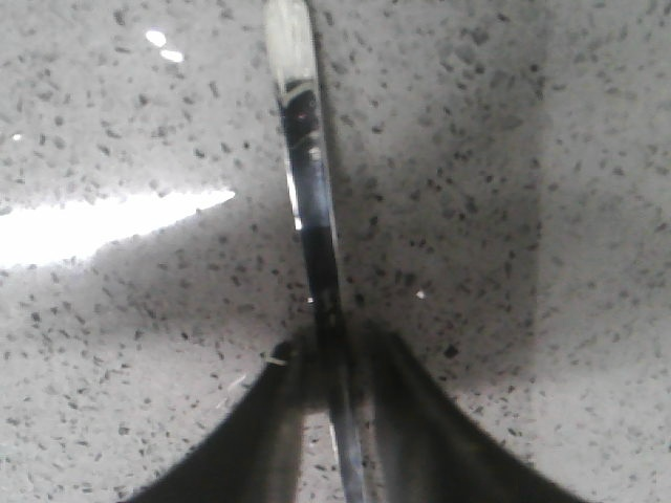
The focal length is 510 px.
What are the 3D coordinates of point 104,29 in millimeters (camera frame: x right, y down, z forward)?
(-44, -40, 100)

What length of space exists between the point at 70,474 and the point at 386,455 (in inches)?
3.31

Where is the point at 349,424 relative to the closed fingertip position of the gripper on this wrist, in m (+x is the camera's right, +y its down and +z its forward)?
(0.001, 0.015, 0.015)

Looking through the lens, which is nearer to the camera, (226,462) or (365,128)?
(226,462)

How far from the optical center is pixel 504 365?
0.131 metres

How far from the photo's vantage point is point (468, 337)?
0.418 ft

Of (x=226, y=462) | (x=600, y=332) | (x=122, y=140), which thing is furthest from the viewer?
(x=600, y=332)

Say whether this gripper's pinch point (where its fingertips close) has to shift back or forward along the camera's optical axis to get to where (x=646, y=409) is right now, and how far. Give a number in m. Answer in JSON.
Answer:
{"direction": "forward", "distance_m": 0.022}

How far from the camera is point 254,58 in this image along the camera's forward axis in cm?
10.3

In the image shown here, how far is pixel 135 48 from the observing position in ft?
0.332

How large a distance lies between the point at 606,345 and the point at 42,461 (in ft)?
0.472

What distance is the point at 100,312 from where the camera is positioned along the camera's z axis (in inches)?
4.65

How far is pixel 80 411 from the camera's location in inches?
4.95

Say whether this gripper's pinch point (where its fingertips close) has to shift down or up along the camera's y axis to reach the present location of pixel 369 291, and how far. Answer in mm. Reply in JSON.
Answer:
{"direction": "up", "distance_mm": 20}

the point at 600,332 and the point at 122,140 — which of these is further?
the point at 600,332

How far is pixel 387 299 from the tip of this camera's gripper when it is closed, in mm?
21

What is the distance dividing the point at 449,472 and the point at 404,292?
0.058 meters

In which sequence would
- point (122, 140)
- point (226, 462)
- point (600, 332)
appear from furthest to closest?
point (600, 332) > point (122, 140) > point (226, 462)

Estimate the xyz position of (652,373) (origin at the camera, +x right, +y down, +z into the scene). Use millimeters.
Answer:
(83, 35, 135)

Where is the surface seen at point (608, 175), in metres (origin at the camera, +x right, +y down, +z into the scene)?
(0.062, -0.014, 0.116)

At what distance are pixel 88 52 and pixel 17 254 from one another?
46mm

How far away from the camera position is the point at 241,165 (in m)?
0.110

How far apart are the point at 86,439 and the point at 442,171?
0.353 feet

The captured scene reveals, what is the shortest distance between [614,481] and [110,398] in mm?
137

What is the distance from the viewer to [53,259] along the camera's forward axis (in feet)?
0.371

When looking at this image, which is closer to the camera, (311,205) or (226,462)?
(226,462)

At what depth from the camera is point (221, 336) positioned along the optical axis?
12.2cm
